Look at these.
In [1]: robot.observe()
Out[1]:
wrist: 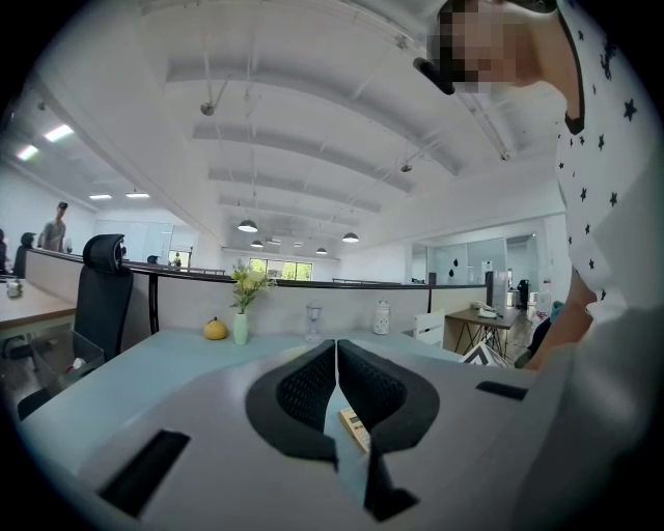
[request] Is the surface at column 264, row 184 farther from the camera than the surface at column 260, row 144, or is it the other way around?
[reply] the surface at column 264, row 184
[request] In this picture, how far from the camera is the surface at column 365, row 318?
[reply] 0.91 m
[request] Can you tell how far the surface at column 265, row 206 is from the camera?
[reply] 5.04 m
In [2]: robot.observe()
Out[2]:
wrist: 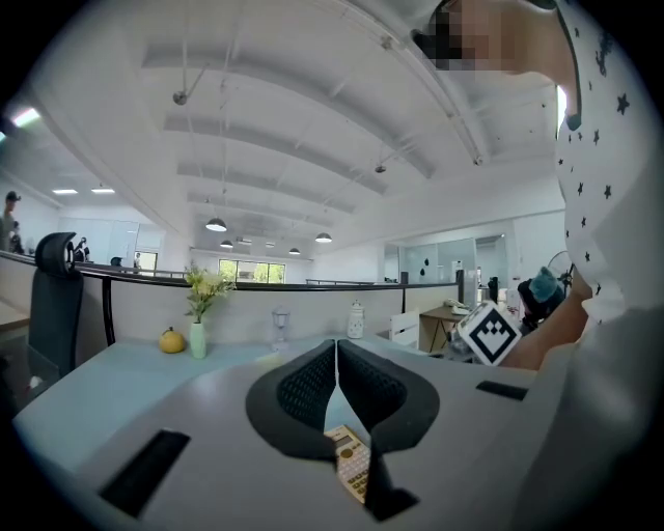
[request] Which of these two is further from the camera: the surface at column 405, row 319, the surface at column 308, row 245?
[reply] the surface at column 308, row 245
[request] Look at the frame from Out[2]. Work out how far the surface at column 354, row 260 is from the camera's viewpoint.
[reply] 5.35 m
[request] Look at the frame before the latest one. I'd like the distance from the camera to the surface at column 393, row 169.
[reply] 3.29 m
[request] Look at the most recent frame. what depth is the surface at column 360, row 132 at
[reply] 2.43 m
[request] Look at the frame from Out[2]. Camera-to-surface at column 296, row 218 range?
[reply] 5.58 m
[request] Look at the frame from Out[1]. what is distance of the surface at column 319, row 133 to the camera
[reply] 2.57 m
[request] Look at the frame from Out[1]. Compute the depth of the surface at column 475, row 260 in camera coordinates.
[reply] 3.83 m
